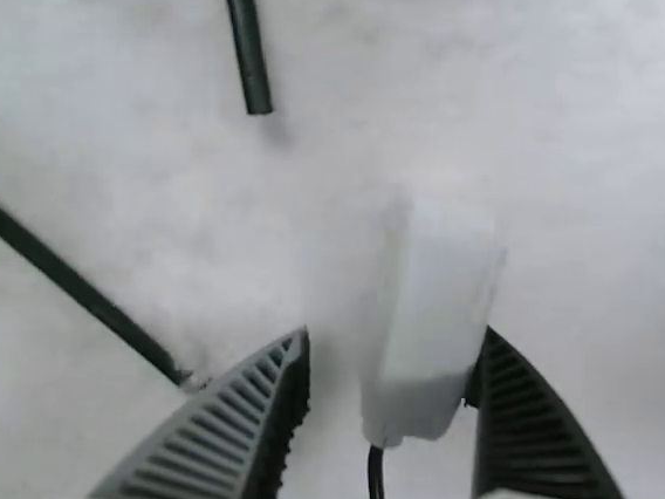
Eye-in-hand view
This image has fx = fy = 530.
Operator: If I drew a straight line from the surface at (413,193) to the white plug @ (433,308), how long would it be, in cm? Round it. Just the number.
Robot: 3
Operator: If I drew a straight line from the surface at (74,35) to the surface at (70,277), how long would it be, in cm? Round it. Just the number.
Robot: 6
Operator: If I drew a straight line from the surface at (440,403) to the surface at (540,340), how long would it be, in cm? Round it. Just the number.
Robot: 5
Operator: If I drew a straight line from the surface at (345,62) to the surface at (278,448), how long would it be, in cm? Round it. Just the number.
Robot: 8
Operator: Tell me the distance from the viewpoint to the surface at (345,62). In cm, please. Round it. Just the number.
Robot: 11
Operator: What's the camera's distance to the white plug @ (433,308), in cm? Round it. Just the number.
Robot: 11
